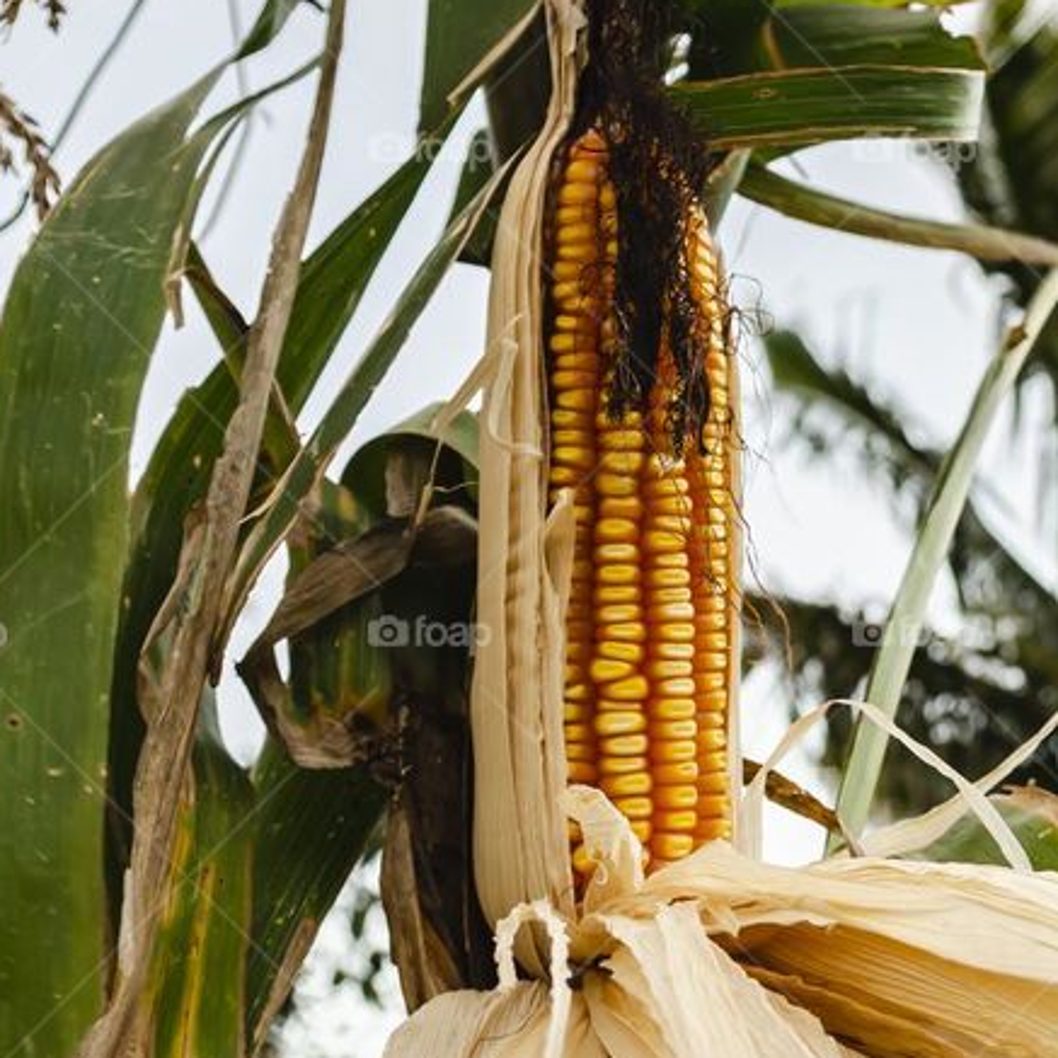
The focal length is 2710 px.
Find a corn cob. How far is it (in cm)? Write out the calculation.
Position in the image: (640, 531)
Endpoints: (596, 127), (671, 853)
Span in pixels = sqrt((671 - 596)^2 + (853 - 127)^2) = 730 px
True span: about 18.0 cm
Depth = focal length * true span / span in pixels = 2710 * 18.0 / 730 = 66.8 cm
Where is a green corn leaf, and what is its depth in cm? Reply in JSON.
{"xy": [47, 625], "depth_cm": 64.5}
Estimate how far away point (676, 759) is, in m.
0.671
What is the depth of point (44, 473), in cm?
65.0
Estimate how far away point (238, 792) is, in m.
0.680
